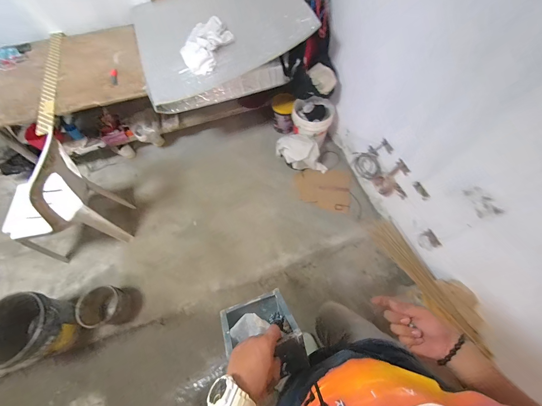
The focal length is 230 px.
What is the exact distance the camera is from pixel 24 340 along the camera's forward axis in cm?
100.5

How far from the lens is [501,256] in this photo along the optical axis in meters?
0.944

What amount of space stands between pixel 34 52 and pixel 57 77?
0.312 meters

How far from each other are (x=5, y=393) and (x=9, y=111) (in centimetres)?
146.0

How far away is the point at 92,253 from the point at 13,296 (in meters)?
0.495

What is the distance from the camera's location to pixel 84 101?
4.038ft

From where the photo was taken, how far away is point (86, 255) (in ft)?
4.897

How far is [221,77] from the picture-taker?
1.341 metres

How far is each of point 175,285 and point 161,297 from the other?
108 millimetres

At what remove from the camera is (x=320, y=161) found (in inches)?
69.81

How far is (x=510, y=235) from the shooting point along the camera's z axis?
2.843ft

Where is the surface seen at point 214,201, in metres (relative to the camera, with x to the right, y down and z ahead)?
(-0.408, -0.009, 1.649)

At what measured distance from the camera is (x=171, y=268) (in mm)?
1460

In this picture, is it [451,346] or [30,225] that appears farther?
[30,225]

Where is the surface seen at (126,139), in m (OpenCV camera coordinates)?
(-1.039, -0.461, 1.653)

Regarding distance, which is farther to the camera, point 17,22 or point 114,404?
point 17,22

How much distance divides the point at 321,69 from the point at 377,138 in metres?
0.563

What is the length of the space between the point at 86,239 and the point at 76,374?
761mm

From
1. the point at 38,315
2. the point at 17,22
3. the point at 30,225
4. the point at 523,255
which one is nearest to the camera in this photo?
the point at 523,255

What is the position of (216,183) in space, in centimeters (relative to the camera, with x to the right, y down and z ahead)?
(-41.0, -14.7, 172.2)

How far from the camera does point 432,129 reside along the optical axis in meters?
0.992

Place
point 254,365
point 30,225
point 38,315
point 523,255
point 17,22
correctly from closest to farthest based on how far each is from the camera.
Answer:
point 254,365, point 523,255, point 38,315, point 30,225, point 17,22

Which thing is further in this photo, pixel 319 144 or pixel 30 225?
pixel 319 144
